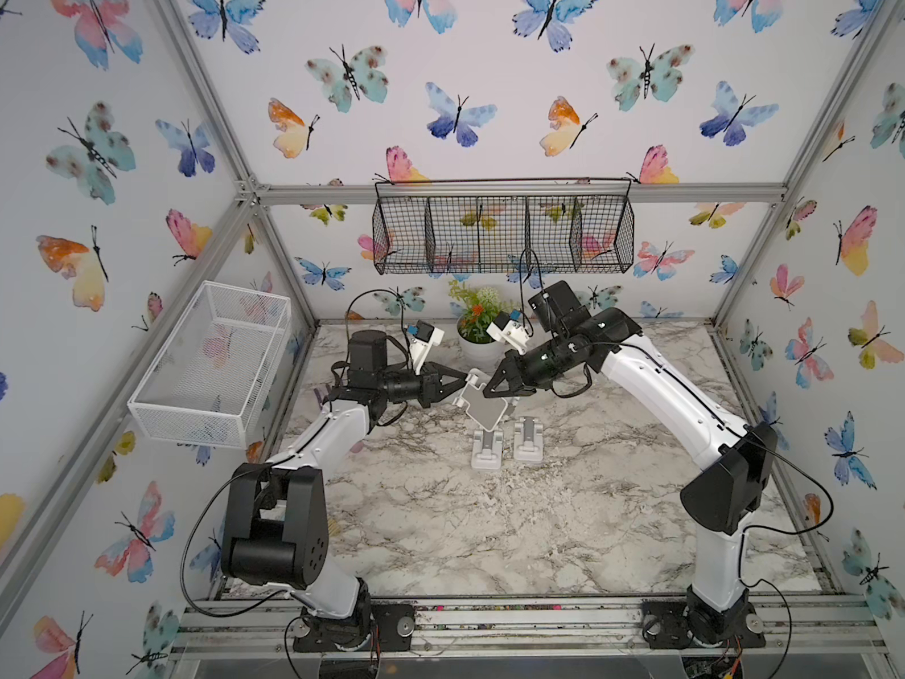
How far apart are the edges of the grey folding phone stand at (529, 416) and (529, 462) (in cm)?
10.9
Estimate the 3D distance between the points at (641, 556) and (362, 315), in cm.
95.1
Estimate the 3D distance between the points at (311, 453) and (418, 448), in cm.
48.2
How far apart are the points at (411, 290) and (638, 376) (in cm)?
80.6
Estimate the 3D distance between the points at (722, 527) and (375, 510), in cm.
65.6
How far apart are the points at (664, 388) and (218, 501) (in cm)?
51.3
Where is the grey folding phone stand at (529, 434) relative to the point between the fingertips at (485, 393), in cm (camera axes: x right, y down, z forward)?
9.5, 10.9, 22.8
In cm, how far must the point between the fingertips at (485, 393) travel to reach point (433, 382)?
9.3
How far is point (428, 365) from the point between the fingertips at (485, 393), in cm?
12.0
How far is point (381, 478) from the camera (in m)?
0.94
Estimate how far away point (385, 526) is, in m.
0.88
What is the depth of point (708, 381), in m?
1.10
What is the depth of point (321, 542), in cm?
48.4
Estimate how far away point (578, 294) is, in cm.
121.2
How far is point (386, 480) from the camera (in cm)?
93.2
